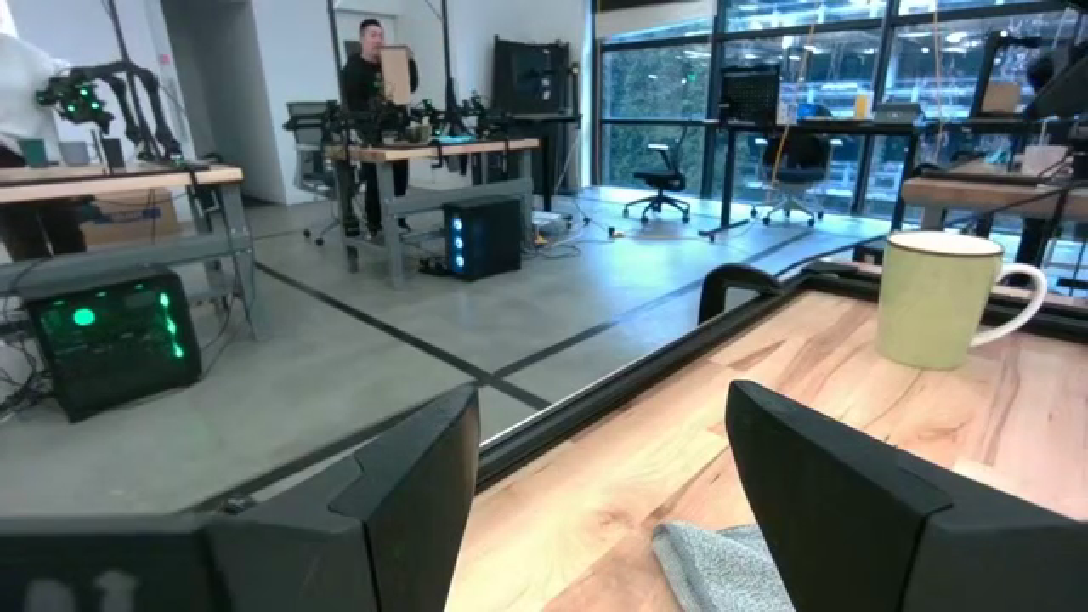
What does the mug at (942, 266) measure across in cm? Roughly is fine.
15cm wide.
I'm trying to tell which is farther from the camera, the mug at (942, 266) or the grey cloth.
The mug is the more distant one.
Along the viewing direction, how far away is the handle in cm? Roughly is fine.
It's 57cm away.
